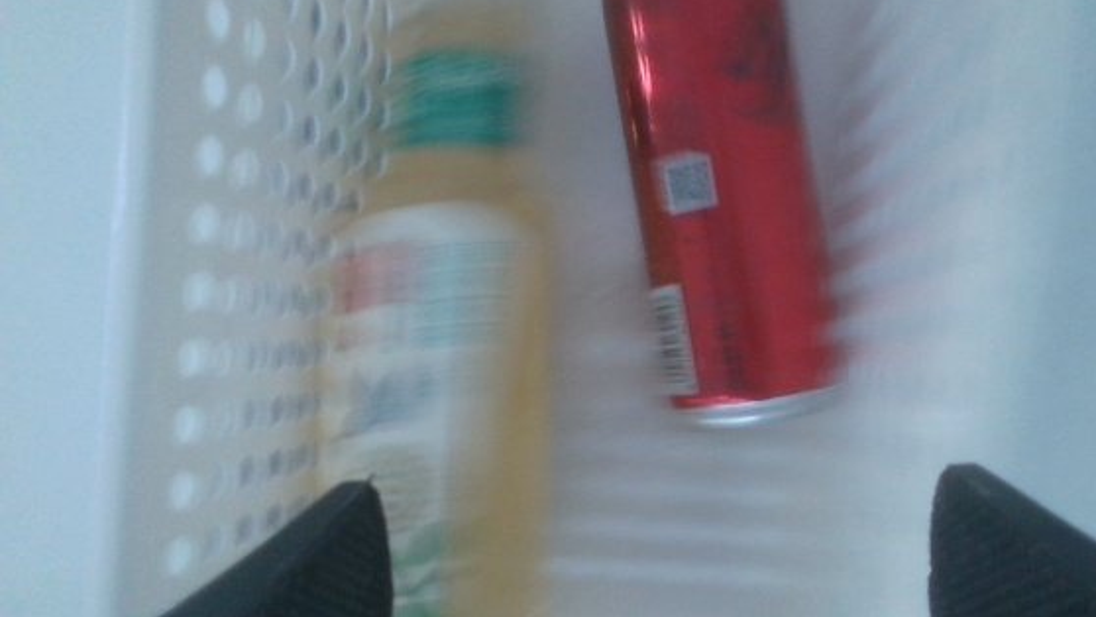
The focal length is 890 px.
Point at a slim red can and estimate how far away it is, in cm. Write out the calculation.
Position in the image: (696, 16)
Endpoints: (636, 198), (809, 170)
Size in pixels = √((809 - 636)² + (198 - 170)²) = 175 px
Actual size ≈ 4.9 cm
Distance = focal length × actual size / size in pixels = 890 × 4.9 / 175 = 24.9 cm
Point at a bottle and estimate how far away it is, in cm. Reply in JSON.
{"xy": [438, 374], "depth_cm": 21.7}
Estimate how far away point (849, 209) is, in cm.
28.7
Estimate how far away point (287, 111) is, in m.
0.224
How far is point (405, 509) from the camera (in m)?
0.213
